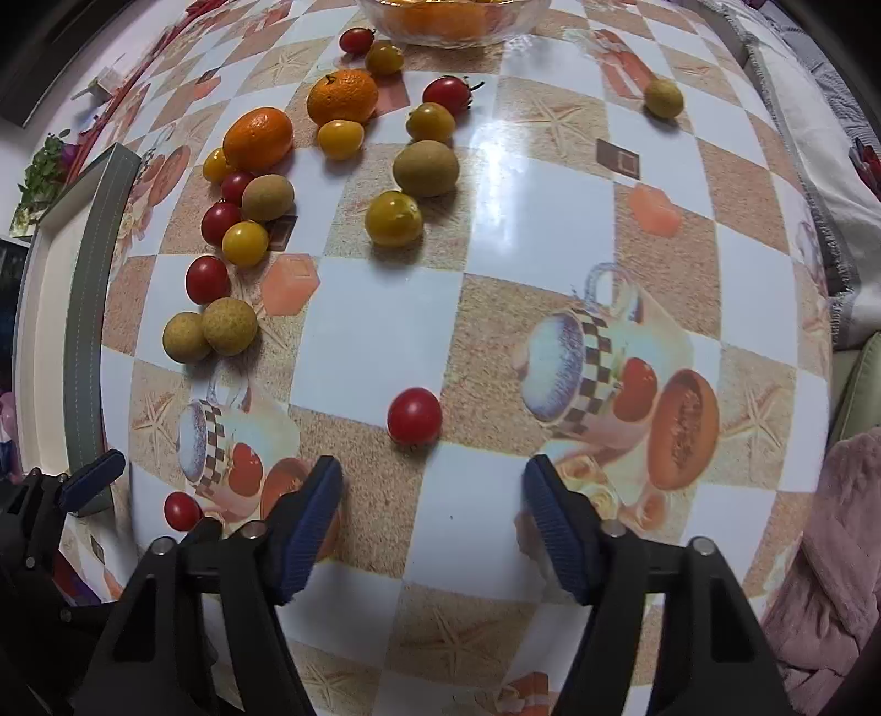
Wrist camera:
in the photo, does the yellow cherry tomato at (341, 137) have to go down or up to get to the small red tomato at (414, 421)?
Down.

I'm curious, is the small red tomato at (414, 421) narrower than 2 inches? Yes or no?
Yes.

